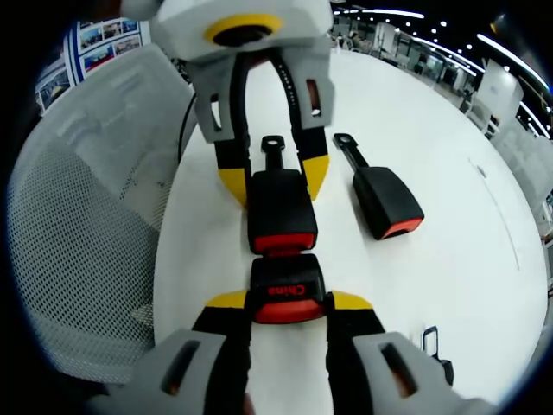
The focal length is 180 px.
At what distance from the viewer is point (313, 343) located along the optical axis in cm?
10.6

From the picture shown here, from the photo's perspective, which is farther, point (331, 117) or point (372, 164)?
point (372, 164)

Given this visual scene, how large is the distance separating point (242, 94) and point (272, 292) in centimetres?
13.1

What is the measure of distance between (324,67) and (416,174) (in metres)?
0.20

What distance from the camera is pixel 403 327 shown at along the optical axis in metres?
0.11

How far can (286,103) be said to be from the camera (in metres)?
0.29

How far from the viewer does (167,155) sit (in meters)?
0.22

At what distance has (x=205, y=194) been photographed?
6.88 inches

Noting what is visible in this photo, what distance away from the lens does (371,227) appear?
0.15m

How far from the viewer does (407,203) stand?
13.4 centimetres

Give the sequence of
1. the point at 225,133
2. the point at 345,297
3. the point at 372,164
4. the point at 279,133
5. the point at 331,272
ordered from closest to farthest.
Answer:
the point at 345,297
the point at 225,133
the point at 331,272
the point at 372,164
the point at 279,133

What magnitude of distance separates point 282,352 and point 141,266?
0.15 meters

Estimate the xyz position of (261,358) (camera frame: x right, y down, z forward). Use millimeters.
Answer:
(-15, 104, 100)

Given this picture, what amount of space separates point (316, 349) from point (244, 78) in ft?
0.63

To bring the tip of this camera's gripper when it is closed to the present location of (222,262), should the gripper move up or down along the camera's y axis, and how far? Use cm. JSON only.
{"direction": "up", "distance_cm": 2.1}

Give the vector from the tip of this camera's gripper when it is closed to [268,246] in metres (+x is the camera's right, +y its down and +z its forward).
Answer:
(-0.014, -0.037, 0.003)

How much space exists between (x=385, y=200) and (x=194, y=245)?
0.554 ft

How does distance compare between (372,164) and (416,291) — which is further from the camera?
(372,164)

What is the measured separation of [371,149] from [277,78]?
33.5 cm

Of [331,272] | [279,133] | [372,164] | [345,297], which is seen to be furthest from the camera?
[279,133]

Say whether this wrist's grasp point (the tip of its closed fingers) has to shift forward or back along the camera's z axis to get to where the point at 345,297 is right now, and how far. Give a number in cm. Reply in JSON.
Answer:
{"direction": "back", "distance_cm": 3.2}

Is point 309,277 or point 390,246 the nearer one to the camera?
point 309,277

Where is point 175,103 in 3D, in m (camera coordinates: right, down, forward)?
(-0.182, -0.187, 0.234)

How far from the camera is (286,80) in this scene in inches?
3.84

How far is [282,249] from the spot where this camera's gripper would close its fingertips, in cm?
3.5

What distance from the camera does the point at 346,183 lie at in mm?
184

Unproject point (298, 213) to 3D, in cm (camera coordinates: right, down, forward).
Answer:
(1.2, 0.1, 13.0)
